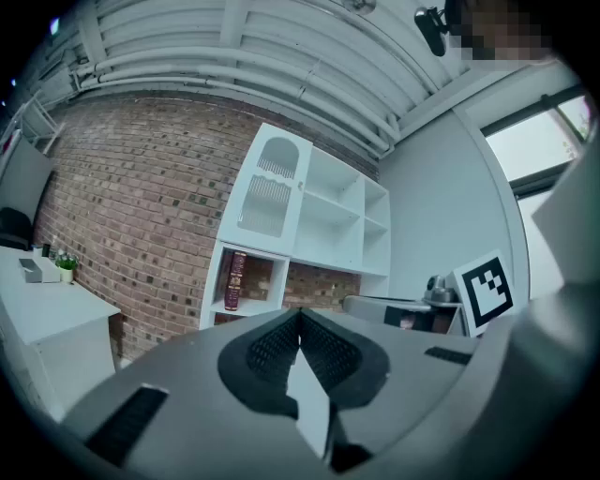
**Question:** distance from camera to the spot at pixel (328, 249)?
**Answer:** 94.9 cm

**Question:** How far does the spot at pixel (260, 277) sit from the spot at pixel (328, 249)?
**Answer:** 47.8 cm

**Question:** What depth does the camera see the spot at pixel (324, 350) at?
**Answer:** 7.2 cm

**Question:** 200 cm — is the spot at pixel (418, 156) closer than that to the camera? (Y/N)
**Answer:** Y

